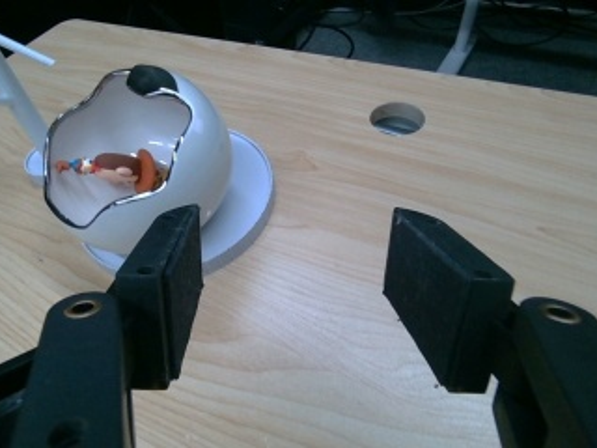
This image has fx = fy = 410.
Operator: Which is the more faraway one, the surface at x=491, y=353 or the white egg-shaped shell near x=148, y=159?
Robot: white egg-shaped shell near x=148, y=159
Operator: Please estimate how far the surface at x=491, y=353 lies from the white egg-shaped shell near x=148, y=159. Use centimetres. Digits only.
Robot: 28.5
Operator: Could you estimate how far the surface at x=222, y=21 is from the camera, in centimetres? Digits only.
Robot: 151.4
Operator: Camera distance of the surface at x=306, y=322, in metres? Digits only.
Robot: 0.269
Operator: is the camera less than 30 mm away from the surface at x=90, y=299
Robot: No
